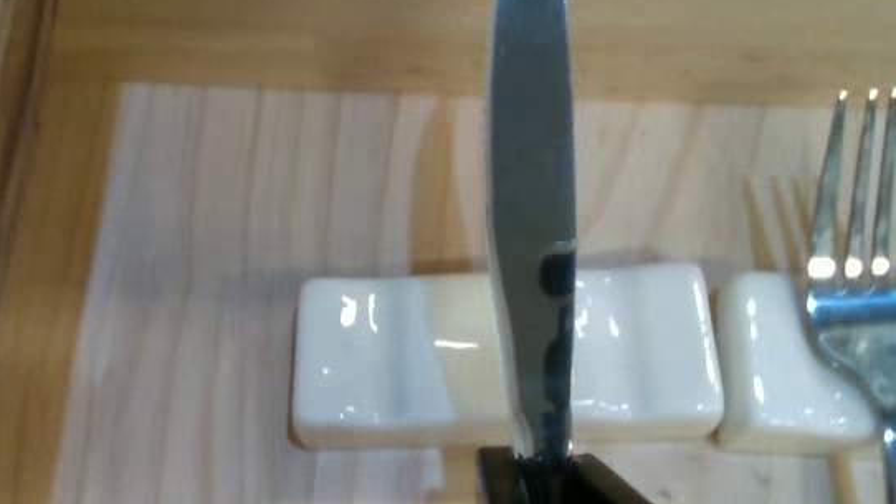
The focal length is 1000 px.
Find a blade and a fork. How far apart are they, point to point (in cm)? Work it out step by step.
Blade: pixel (529, 90), depth: about 14.5 cm
Fork: pixel (850, 299), depth: about 23.6 cm
Difference across the image: about 9.3 cm
Depth difference = 23.6 - 14.5 = 9.1 cm
Straight-line distance = sqrt(difference across the image^2 + depth difference^2) = sqrt(9.3^2 + 9.1^2) = 13.0 cm
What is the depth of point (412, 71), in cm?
27.8
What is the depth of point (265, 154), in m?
0.290
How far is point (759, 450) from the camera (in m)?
0.248
